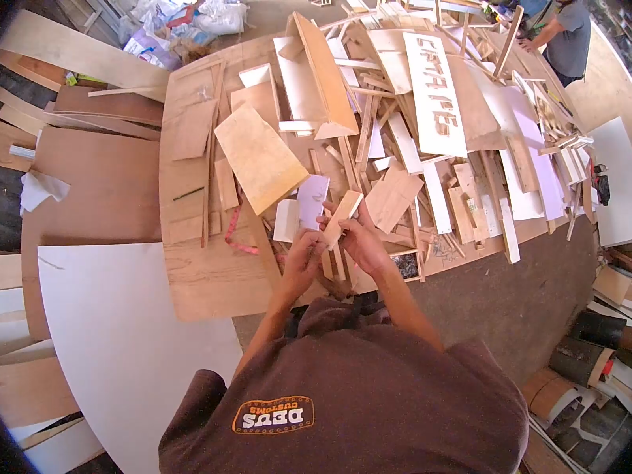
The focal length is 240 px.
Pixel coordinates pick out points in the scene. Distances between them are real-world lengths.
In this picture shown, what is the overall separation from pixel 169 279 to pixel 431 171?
3.341 ft

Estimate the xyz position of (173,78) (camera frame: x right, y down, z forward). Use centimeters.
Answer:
(-71.1, -76.6, 84.6)

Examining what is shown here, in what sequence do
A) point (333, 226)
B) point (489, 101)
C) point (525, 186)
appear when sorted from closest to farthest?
point (333, 226)
point (525, 186)
point (489, 101)

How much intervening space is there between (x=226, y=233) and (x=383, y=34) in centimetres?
94.0

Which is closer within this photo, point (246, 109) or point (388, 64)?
point (388, 64)

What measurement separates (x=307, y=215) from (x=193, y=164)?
489 millimetres

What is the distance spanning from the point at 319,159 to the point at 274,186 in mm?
244

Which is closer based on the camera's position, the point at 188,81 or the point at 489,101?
the point at 489,101

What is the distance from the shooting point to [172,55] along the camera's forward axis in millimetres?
1384

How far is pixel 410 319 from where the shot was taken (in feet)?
1.439

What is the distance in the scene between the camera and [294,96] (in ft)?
2.232

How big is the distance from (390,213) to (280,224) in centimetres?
34.1

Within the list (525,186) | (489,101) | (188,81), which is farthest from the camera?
(188,81)

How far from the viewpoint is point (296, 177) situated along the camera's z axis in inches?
23.84

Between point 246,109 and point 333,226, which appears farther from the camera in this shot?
point 246,109

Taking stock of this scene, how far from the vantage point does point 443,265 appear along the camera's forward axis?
2.394 feet

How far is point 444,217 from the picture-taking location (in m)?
0.702

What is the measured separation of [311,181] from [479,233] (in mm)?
602

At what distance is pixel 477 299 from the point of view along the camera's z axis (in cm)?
148.4

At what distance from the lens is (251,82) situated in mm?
751

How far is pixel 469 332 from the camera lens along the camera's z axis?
154.9cm

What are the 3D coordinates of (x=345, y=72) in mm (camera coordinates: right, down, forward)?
(109, -616, 755)

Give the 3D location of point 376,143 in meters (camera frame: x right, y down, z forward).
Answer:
(0.199, -0.306, 0.740)
